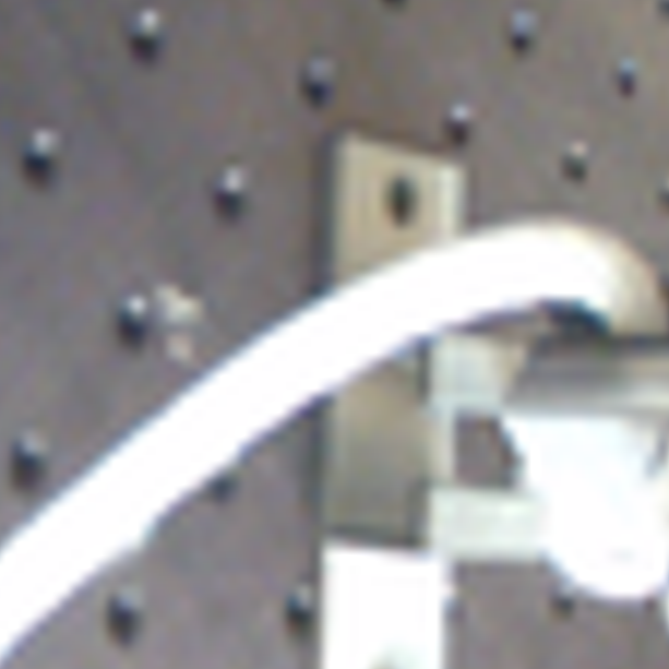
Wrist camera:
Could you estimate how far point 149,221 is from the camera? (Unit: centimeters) about 19.7 cm
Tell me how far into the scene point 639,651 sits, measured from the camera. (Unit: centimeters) about 27.0 cm
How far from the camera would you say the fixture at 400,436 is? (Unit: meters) about 0.222 m
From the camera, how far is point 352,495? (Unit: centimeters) about 21.6 cm
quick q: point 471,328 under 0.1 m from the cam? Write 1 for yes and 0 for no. 0
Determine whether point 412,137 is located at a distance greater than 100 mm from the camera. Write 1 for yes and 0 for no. 1
